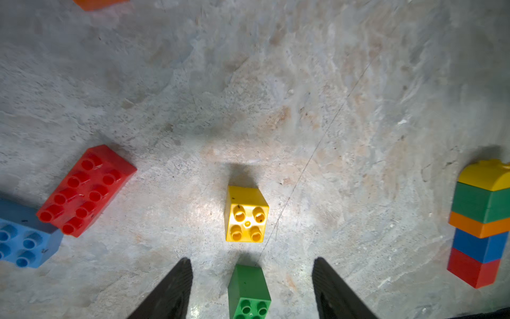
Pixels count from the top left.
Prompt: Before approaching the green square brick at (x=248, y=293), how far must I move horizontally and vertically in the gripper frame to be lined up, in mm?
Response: Left 3 mm / down 94 mm

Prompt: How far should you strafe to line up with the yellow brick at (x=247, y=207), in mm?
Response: Left 4 mm

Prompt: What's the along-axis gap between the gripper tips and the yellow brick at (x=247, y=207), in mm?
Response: 51 mm

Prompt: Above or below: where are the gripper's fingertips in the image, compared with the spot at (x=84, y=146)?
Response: Below

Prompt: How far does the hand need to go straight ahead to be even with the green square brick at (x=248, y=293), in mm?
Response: 38 mm

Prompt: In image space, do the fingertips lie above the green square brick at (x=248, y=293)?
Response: Yes

